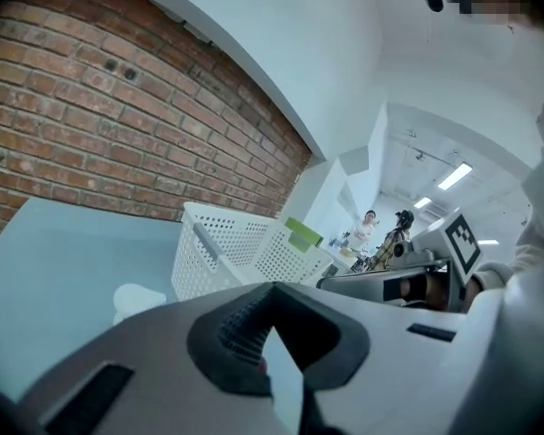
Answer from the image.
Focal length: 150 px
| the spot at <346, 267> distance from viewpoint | 1.413 meters. |
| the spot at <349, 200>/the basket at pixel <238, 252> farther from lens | The spot at <349, 200>. |
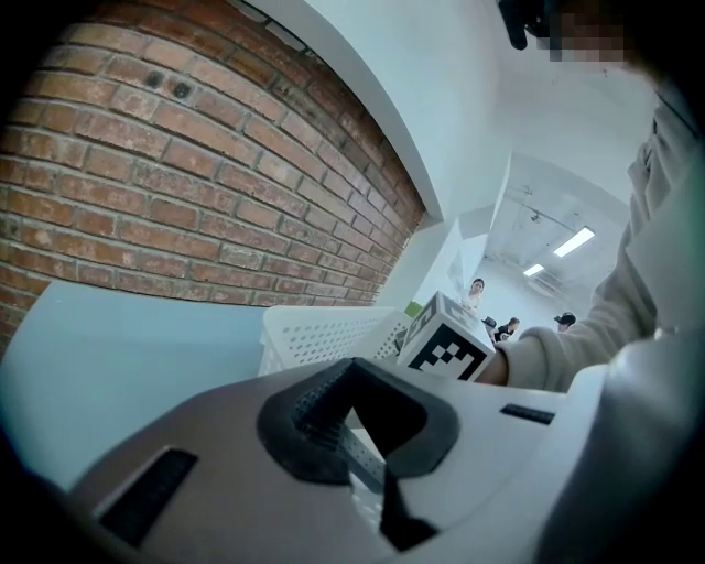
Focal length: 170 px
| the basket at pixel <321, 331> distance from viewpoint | 0.226 meters. |
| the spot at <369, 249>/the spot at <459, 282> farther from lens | The spot at <459, 282>. |
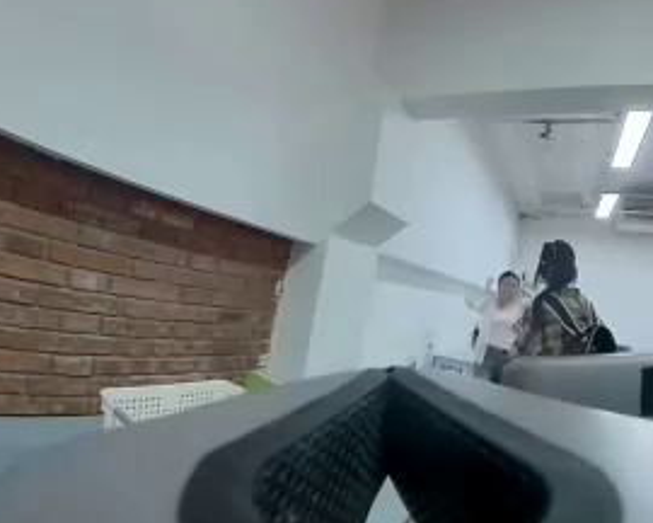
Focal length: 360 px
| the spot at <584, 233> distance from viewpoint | 5.049 meters. |
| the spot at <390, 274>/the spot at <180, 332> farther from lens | The spot at <390, 274>. |
